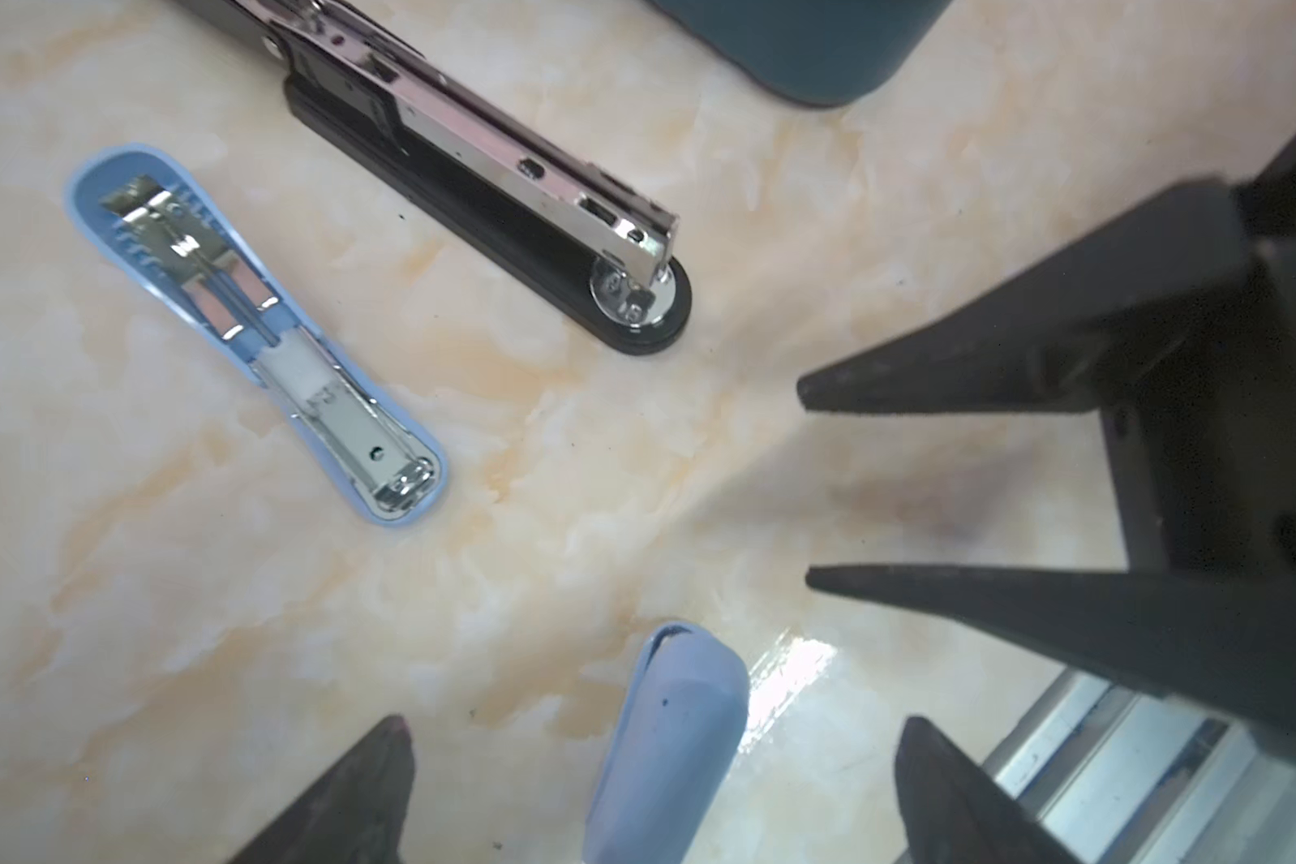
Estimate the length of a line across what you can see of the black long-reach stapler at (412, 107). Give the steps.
True span ≈ 3.9 cm
Edges: (368, 168), (439, 71)
Span in pixels = √((439 - 368)² + (168 - 71)²) = 120 px
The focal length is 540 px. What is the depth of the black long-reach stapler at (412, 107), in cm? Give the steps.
Depth = focal length · true span / span in pixels = 540 · 3.9 / 120 = 17.6 cm
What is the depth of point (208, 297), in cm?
14.9
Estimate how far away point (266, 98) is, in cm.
18.7
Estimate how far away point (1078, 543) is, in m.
0.196
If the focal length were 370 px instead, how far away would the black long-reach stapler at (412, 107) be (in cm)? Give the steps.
Depth = focal length · true span / span in pixels = 370 · 3.9 / 120 = 12.0 cm
